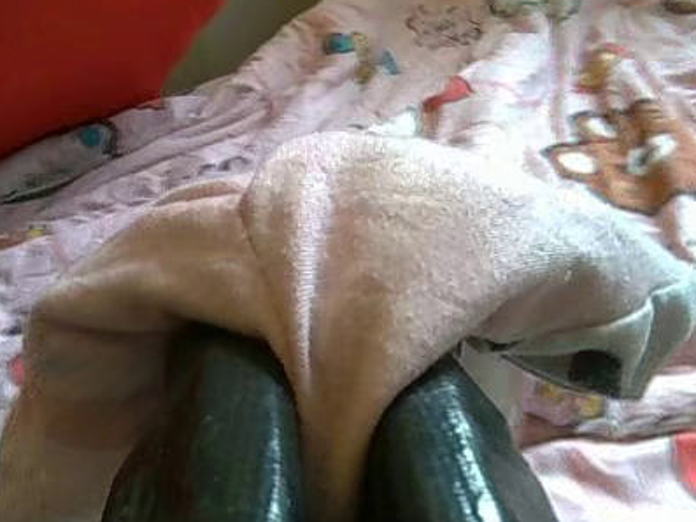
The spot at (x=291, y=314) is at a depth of 0.067 m.
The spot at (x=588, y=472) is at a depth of 0.450 m.
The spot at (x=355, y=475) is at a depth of 0.060 m.
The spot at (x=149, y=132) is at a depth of 0.761 m.
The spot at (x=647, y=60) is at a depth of 0.968 m.
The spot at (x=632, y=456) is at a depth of 0.463 m.
